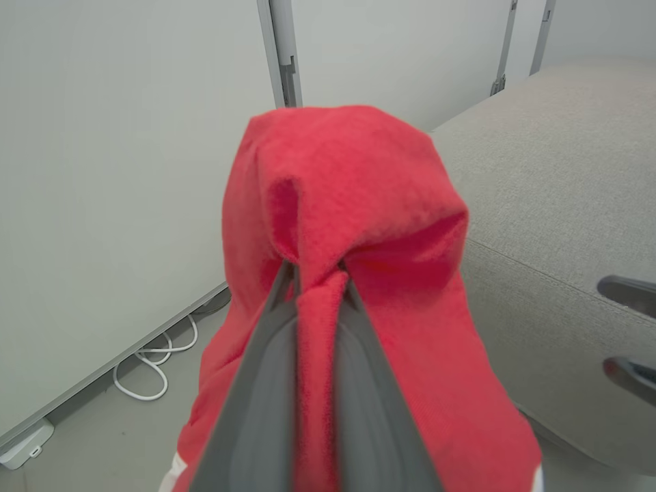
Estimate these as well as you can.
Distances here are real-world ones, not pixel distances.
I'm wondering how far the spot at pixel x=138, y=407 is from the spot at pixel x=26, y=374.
20.7 centimeters

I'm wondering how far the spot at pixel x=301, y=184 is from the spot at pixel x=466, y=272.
41.4 centimeters

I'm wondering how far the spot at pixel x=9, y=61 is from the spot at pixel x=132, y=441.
64.2 centimeters

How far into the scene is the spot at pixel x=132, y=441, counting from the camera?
61.1 centimeters

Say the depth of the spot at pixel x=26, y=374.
55.1 centimeters

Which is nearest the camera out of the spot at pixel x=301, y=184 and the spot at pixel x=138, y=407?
The spot at pixel x=301, y=184

